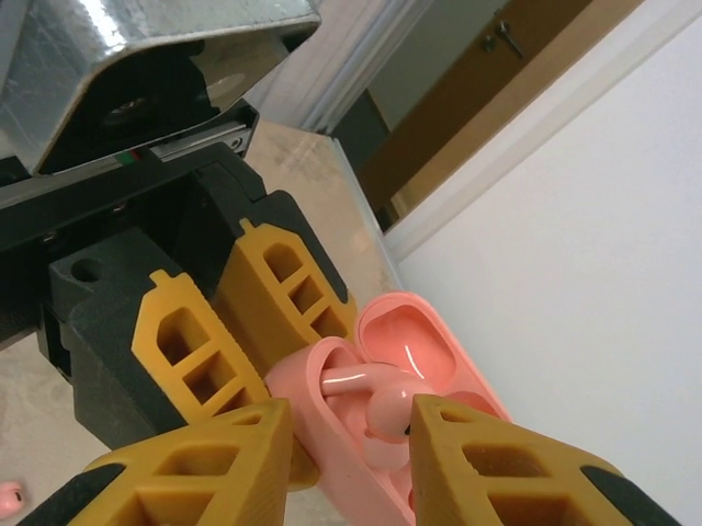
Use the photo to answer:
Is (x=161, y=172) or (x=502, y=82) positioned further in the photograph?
(x=502, y=82)

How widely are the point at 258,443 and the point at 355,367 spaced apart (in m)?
0.036

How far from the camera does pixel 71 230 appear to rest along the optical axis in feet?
0.303

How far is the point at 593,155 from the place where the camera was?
0.565 meters

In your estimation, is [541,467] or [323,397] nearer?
[541,467]

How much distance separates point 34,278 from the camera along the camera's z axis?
0.097 metres

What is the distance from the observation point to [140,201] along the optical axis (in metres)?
0.104

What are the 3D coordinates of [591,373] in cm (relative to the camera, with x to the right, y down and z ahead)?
(31.9, 14.8, 56.2)

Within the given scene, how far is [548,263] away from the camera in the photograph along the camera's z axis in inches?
23.88

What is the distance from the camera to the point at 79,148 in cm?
6.7

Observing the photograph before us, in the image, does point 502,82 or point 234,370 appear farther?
point 502,82

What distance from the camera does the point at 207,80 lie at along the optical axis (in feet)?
0.225

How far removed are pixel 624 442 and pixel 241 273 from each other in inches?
23.58

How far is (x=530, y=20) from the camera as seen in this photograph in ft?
4.933

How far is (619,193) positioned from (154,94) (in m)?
0.608

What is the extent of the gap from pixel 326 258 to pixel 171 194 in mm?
46

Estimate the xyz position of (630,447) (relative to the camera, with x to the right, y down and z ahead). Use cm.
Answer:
(34.7, 23.1, 52.7)
